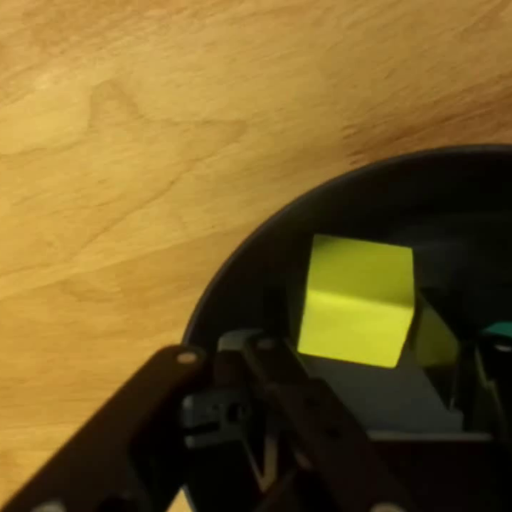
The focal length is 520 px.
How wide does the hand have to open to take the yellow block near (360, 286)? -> About 3.2 cm
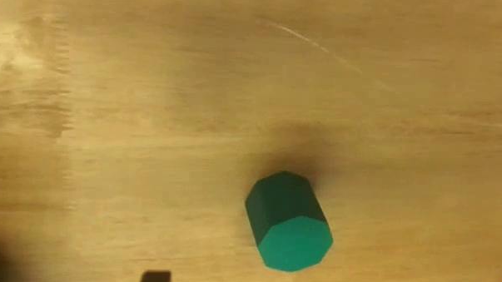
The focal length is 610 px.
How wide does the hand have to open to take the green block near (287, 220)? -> About 3.7 cm
